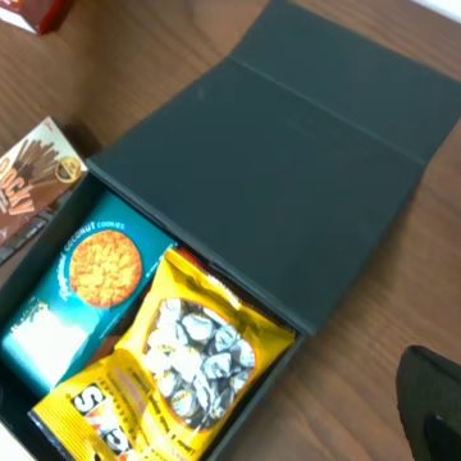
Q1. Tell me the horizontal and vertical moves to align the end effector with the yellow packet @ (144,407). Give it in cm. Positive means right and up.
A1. [-3.3, -16.5]

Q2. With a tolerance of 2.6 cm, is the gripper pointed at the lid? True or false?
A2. False.

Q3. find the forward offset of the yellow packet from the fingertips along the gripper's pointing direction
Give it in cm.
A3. 14.1

